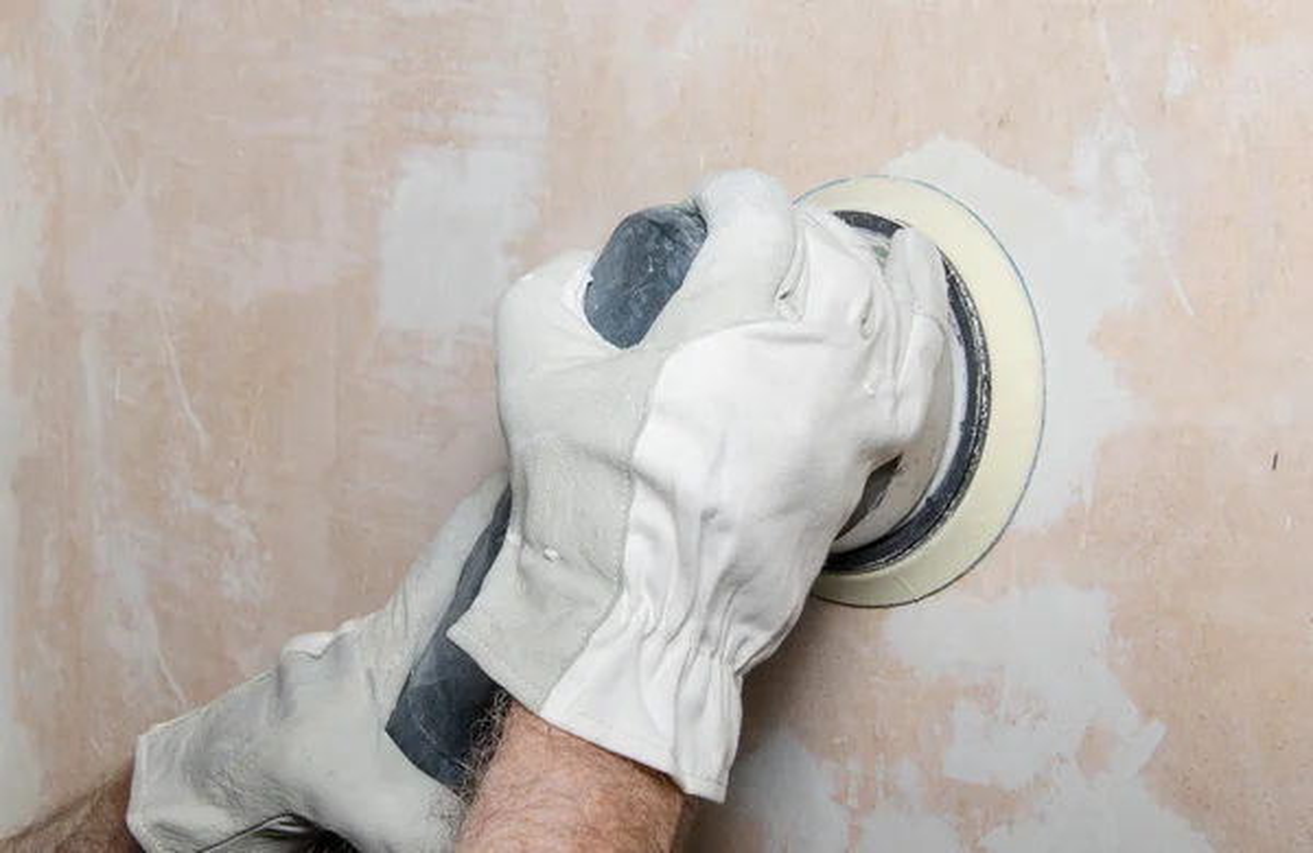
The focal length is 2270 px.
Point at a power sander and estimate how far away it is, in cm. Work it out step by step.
Location: (896, 499)
Endpoints: (318, 847), (1027, 302)
Size in the image = √((1027 − 318)² + (847 − 302)²) = 894 px
Real size ≈ 32.3 cm
Distance from the camera = focal length × real size / size in the image = 2270 × 32.3 / 894 = 82.0 cm
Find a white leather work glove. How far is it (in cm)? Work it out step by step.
Location: (694, 471)
Endpoints: (554, 725), (834, 217)
Size in the image = √((834 − 554)² + (725 − 217)²) = 580 px
Real size ≈ 18.1 cm
Distance from the camera = focal length × real size / size in the image = 2270 × 18.1 / 580 = 70.8 cm
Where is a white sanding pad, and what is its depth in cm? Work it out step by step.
Location: (998, 405)
Endpoints: (946, 585), (959, 204)
Size in the image = √((959 − 946)² + (585 − 204)²) = 381 px
Real size ≈ 13.9 cm
Distance from the camera = focal length × real size / size in the image = 2270 × 13.9 / 381 = 82.8 cm
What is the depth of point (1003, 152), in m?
0.82
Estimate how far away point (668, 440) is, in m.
0.69
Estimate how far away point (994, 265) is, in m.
0.82
